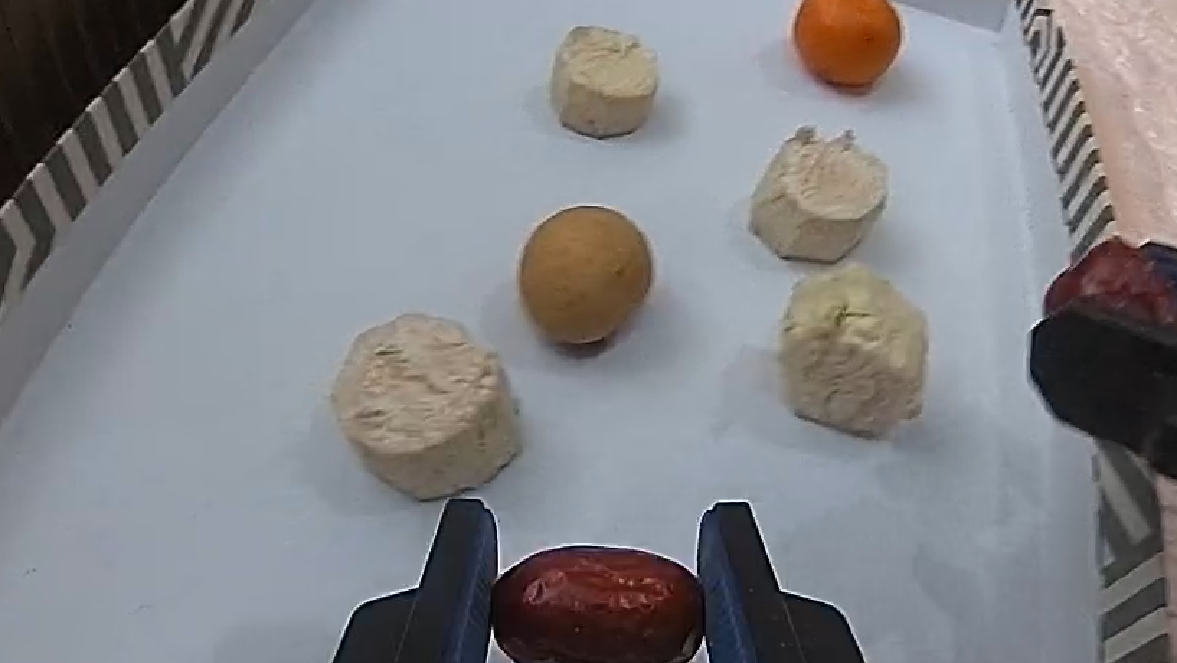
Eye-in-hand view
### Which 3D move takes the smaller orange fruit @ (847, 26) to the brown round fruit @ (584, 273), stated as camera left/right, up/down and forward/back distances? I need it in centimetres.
Left 7.3 centimeters, down 7.3 centimeters, back 6.3 centimeters.

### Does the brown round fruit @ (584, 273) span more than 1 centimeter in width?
Yep.

